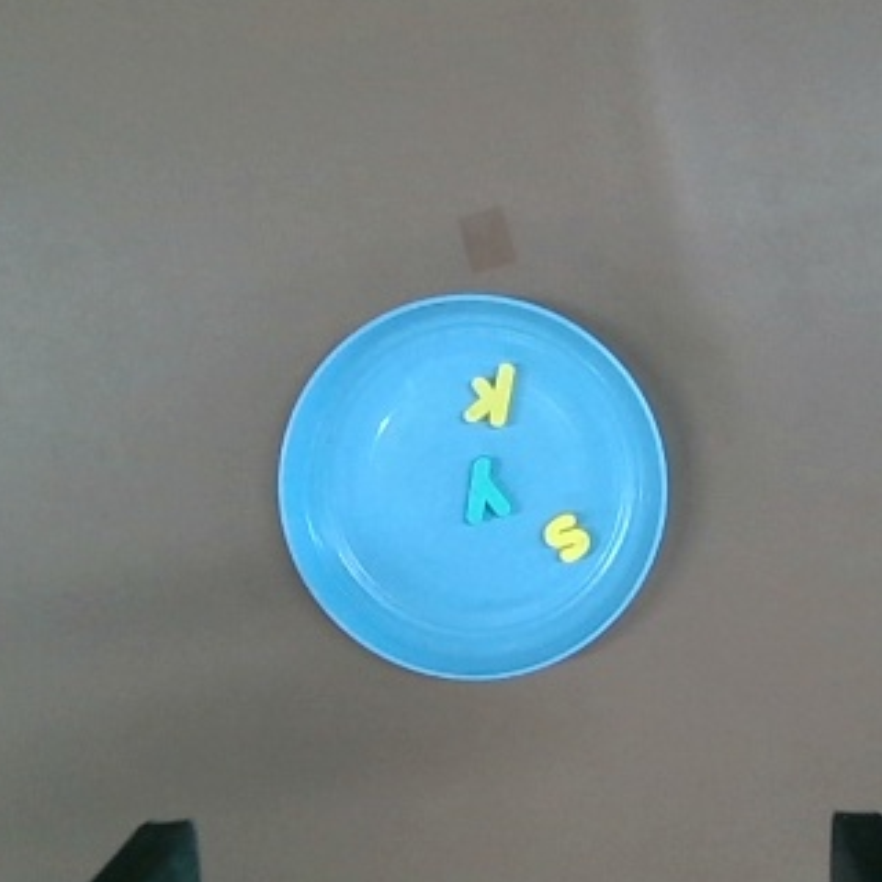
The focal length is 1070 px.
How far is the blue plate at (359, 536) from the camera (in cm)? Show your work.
Physical size ≈ 19.9 cm
Edges: (279, 487), (668, 487)
Size in the image = 668 − 279 = 389 px
Depth = focal length × physical size / size in the image = 1070 × 19.9 / 389 = 54.7 cm
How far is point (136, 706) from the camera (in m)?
0.58
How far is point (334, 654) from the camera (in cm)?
57.7
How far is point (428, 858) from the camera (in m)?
0.58
